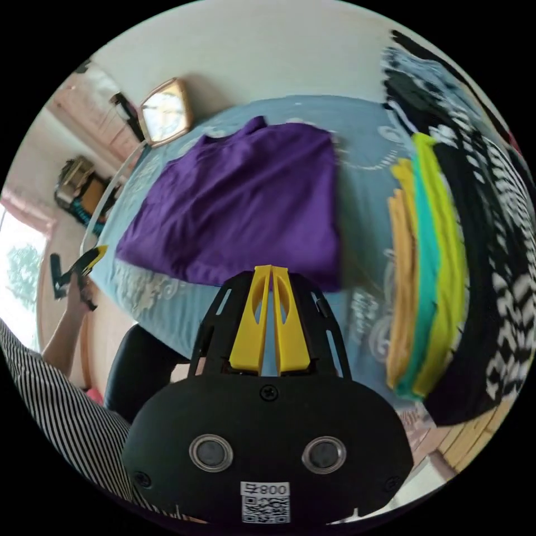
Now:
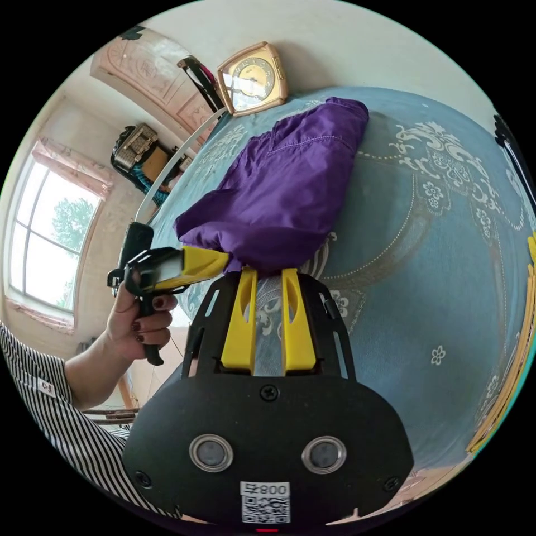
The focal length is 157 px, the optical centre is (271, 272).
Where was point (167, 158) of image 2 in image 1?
[103, 188]
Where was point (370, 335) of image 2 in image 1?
[207, 278]
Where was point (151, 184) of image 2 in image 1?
[90, 217]
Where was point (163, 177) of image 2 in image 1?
[101, 207]
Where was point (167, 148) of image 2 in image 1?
[103, 178]
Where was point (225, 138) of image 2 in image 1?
[145, 169]
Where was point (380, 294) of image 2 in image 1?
[211, 253]
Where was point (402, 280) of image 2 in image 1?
[224, 240]
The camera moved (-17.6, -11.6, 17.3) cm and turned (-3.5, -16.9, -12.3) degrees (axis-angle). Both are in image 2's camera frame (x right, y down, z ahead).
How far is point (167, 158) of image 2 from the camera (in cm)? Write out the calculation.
In image 1: (103, 188)
Lens distortion: too large to triangulate
Depth ~ 170.5 cm
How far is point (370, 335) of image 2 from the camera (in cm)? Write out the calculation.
In image 1: (207, 278)
Lens distortion: too large to triangulate
Depth ~ 18.6 cm
